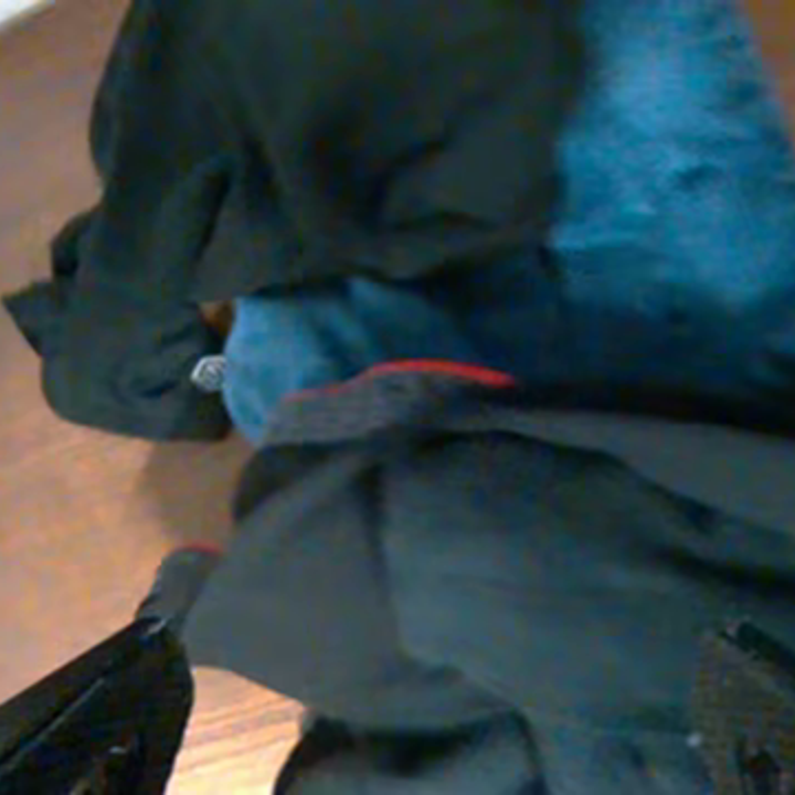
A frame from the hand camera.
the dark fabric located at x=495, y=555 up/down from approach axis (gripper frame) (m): 0.050 down
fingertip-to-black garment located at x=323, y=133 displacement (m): 0.040 left, 0.051 up, 0.189 forward
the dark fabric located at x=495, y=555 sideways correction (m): 0.015 right
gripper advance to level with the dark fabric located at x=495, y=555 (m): 0.089
